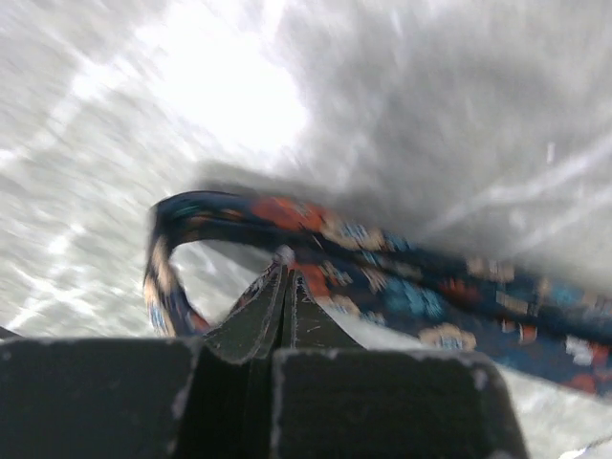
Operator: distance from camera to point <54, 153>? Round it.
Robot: Around 6in.
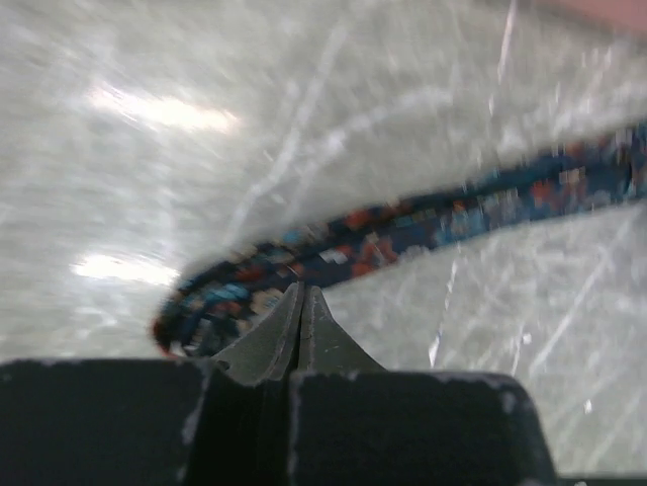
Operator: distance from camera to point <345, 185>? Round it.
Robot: Around 11in.
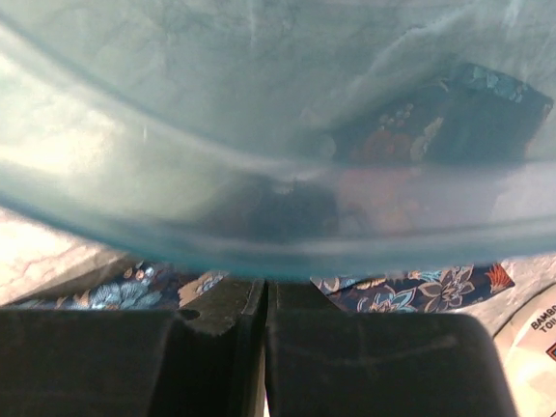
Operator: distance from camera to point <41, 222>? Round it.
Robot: Around 5in.
